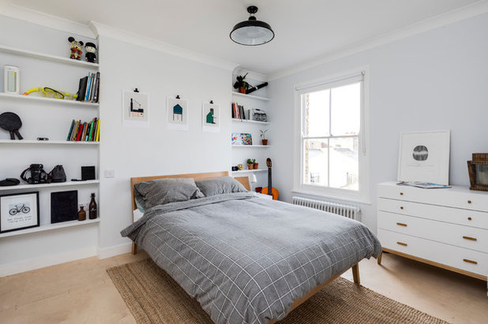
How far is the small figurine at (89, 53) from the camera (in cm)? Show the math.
Endpoints: (90, 42), (90, 62)
Actual size ≈ 23.8 cm
Apparent size = 62 − 42 = 20 px
Focal length ≈ 240 px
Depth = focal length × actual size ÷ apparent size = 240 × 23.8 ÷ 20 = 285.6 cm
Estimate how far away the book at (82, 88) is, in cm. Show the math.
Endpoints: (84, 76), (79, 101)
Actual size ≈ 27.9 cm
Apparent size = √((84 − 79)² + (101 − 76)²) = 25 px
Depth = focal length × actual size ÷ apparent size = 240 × 27.9 ÷ 25 = 267.8 cm
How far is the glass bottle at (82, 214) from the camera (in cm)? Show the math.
Endpoints: (82, 205), (82, 220)
Actual size ≈ 18.2 cm
Apparent size = 220 − 205 = 15 px
Depth = focal length × actual size ÷ apparent size = 240 × 18.2 ÷ 15 = 291.2 cm
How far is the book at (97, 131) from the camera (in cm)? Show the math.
Endpoints: (99, 119), (97, 141)
Actual size ≈ 25.8 cm
Apparent size = √((99 − 97)² + (141 − 119)²) = 22 px
Depth = focal length × actual size ÷ apparent size = 240 × 25.8 ÷ 22 = 281.5 cm
